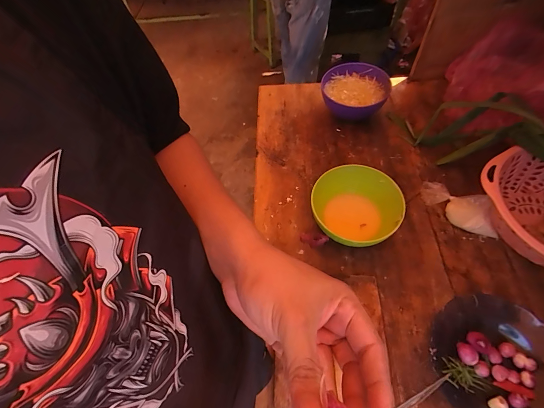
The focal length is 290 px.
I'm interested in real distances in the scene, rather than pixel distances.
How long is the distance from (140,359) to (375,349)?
14.9cm

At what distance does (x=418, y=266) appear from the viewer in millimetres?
499

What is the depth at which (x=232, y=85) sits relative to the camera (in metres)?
1.927

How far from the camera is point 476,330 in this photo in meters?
0.420

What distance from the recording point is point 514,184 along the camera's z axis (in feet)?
1.773

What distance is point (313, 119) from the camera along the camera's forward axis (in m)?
0.696

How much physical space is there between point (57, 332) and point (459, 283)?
0.534 m

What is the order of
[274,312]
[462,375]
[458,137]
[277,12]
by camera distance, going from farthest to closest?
1. [277,12]
2. [458,137]
3. [462,375]
4. [274,312]

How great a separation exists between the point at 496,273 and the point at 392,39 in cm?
194.9

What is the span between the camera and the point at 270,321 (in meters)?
0.200

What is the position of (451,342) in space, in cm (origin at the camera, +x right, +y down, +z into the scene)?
(26.1, 20.1, 42.5)

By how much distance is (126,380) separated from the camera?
173 millimetres

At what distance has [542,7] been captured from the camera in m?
0.516

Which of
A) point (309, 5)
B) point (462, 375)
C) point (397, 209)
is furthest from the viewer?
point (309, 5)

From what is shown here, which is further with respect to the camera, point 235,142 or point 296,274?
point 235,142

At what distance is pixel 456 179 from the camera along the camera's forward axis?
58.8 cm

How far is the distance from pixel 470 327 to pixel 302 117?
53.1 centimetres

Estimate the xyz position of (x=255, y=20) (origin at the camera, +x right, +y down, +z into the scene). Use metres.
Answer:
(-0.104, -1.189, 1.892)

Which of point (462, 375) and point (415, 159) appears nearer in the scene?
point (462, 375)

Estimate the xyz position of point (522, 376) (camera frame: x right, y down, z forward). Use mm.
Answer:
(336, 232, 391)

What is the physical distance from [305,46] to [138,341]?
1332mm

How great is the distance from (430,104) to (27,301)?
0.774m

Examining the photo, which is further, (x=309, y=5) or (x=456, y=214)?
(x=309, y=5)
